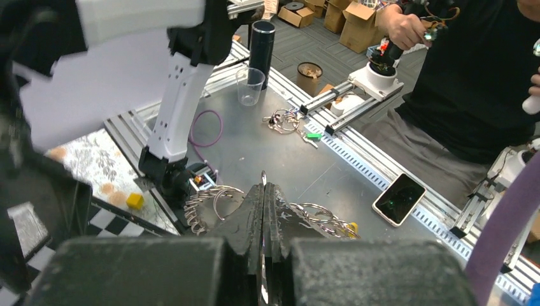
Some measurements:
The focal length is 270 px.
For this photo, is the surface at (493, 64) or the surface at (332, 34) closer to the camera?
the surface at (493, 64)
The surface at (35, 123) is how far from the camera?
64.4 centimeters
Camera distance of the surface at (433, 293)?
2.9 centimeters
Guess how far the surface at (111, 18) is from the lens.
28.6 centimeters
